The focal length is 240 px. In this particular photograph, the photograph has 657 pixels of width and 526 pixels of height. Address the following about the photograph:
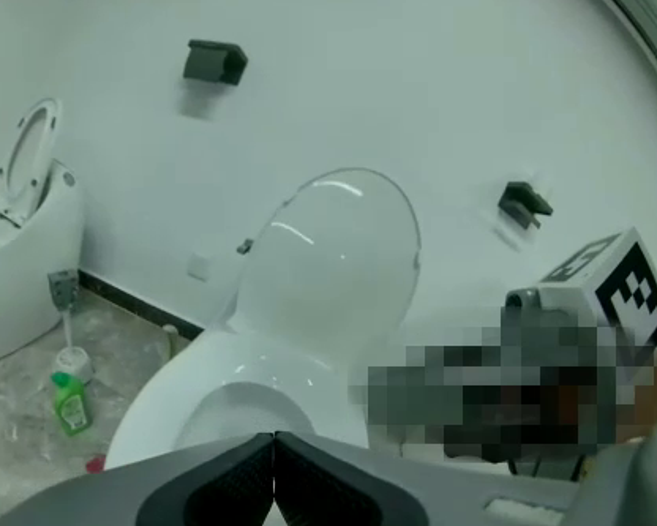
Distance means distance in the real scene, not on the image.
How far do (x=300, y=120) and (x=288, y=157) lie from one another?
0.419 ft

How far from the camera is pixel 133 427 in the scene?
18.1 centimetres

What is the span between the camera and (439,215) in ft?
2.74

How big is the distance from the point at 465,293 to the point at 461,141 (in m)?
0.54

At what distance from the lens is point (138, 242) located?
0.78 meters

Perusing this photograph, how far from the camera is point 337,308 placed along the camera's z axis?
1.628 ft

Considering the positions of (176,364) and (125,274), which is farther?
(125,274)

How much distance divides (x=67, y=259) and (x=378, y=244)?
989mm

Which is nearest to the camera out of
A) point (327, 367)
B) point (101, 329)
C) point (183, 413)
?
point (183, 413)

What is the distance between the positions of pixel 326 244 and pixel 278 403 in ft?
1.12

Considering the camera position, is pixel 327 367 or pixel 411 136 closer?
pixel 327 367

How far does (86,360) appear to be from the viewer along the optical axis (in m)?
0.44

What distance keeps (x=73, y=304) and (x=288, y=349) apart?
1.903 feet

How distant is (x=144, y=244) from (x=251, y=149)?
22.16 inches

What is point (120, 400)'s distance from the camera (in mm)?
479

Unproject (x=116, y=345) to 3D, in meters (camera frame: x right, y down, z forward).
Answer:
(-0.801, 0.287, 0.642)

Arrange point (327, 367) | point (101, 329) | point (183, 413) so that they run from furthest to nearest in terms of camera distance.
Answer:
point (101, 329), point (327, 367), point (183, 413)

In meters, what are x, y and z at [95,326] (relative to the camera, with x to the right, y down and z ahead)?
(-0.932, 0.219, 0.654)

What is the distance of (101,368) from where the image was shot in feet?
1.73

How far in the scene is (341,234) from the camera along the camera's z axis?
493 mm

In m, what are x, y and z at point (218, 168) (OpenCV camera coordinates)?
(-0.363, -0.342, 0.761)

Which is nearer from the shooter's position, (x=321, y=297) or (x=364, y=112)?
(x=321, y=297)

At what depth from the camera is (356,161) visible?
791mm
